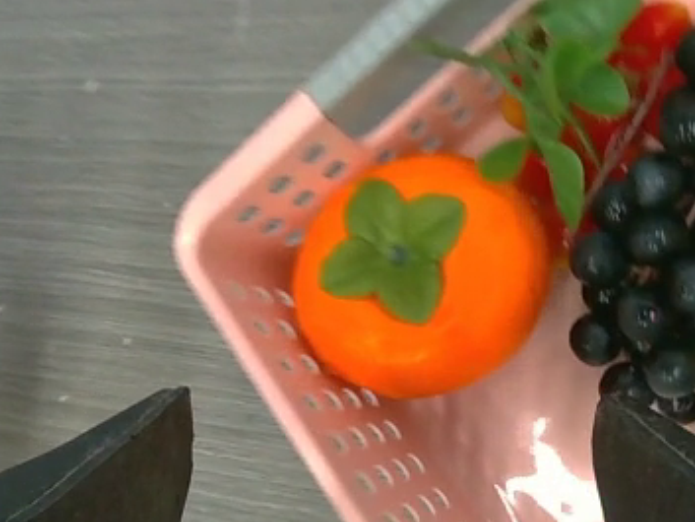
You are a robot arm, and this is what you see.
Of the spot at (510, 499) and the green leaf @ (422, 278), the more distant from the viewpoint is the spot at (510, 499).
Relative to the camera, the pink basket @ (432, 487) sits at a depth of twenty-six centimetres.
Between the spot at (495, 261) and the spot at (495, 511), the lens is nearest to the spot at (495, 261).
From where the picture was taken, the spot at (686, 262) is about twenty-three centimetres away.
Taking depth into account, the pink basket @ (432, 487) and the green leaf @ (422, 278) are eight centimetres apart.
